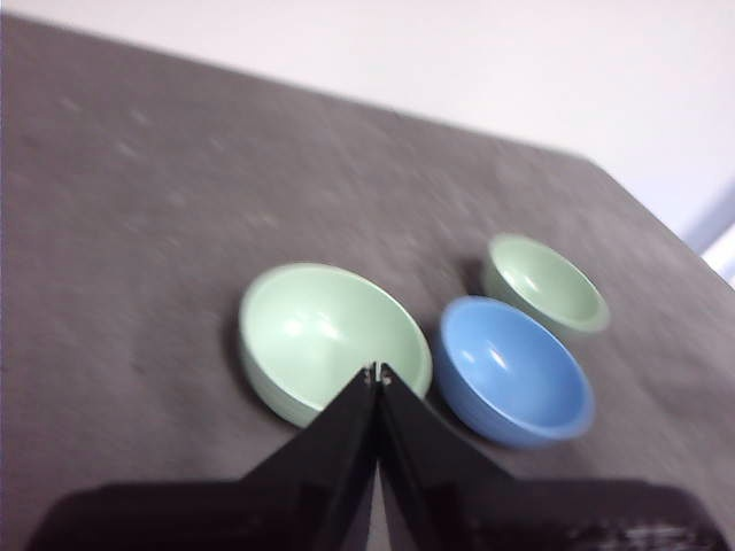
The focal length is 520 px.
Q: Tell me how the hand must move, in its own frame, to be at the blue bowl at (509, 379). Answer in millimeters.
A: Right by 121 mm / down by 183 mm / forward by 298 mm.
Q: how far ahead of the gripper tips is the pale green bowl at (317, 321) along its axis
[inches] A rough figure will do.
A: About 10 in.
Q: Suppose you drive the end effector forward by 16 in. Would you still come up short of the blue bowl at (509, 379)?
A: Nope.
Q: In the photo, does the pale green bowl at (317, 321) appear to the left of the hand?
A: Yep.
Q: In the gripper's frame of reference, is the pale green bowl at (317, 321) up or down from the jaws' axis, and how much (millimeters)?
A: Down by 109 mm.
